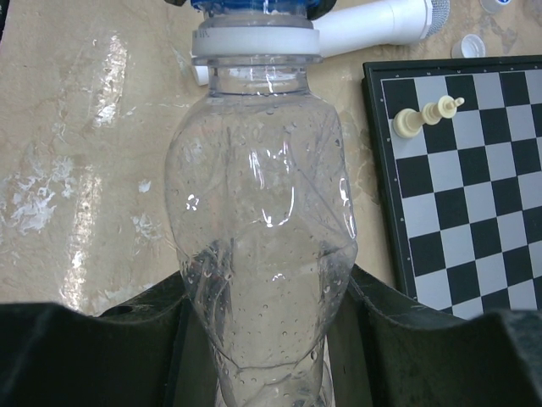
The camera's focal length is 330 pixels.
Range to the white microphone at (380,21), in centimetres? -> Roughly 27.5 cm.
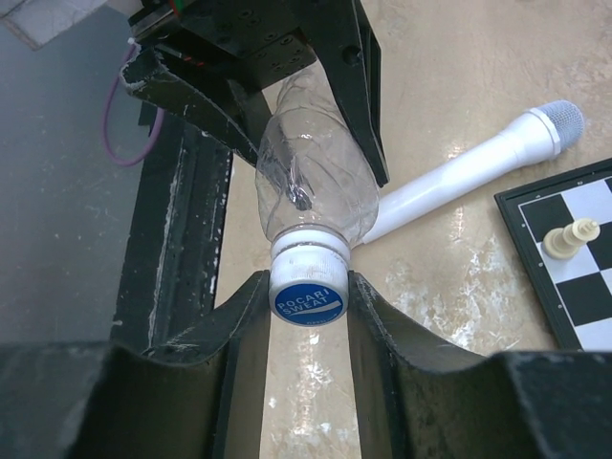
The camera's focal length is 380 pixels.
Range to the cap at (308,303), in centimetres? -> Roughly 13.4 cm.
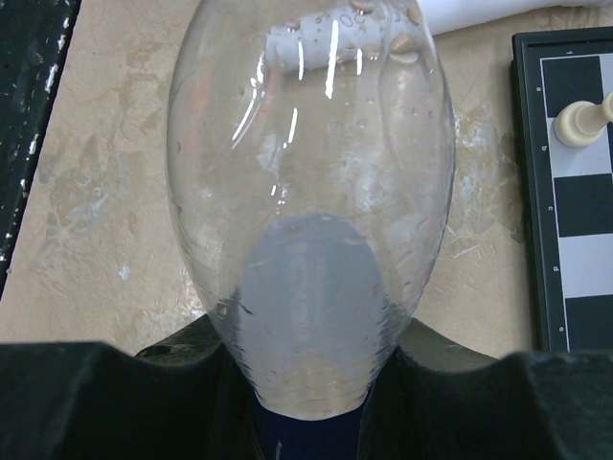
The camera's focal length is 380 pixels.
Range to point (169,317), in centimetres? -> Roughly 23.5 cm.
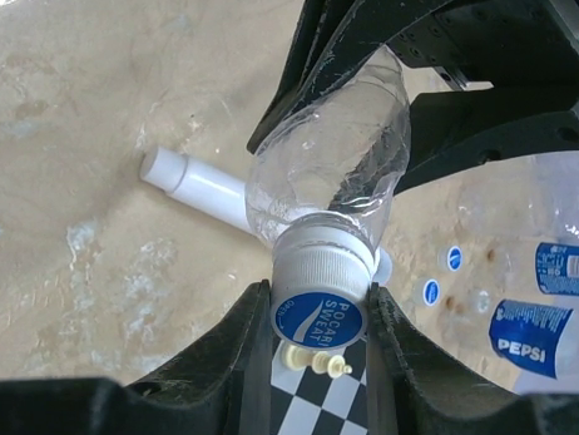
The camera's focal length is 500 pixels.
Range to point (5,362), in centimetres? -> Roughly 28.7 cm.
